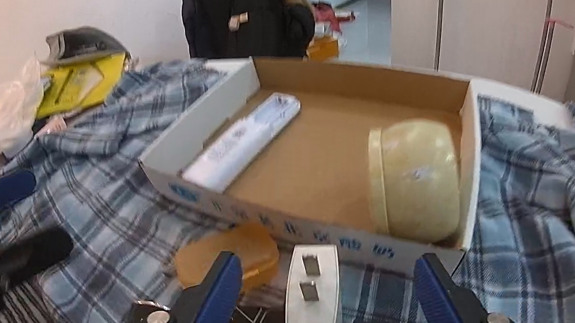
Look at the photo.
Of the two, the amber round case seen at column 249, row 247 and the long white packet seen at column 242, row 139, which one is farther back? long white packet
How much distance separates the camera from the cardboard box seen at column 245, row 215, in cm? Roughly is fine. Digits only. 20
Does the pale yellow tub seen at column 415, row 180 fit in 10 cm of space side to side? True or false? true
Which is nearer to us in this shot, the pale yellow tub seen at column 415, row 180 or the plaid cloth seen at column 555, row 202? pale yellow tub
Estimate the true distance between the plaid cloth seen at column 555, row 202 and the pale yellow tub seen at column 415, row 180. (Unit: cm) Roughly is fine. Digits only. 13
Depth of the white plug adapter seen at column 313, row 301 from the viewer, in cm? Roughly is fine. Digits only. 13
